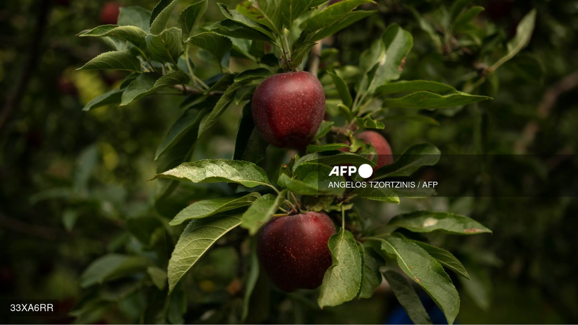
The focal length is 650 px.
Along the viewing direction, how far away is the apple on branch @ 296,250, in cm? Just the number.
63.0
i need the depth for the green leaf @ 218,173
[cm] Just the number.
61.1
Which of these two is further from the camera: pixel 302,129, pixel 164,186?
pixel 164,186
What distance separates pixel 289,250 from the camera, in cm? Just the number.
63.3
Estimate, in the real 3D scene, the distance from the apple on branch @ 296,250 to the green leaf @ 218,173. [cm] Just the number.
10.6
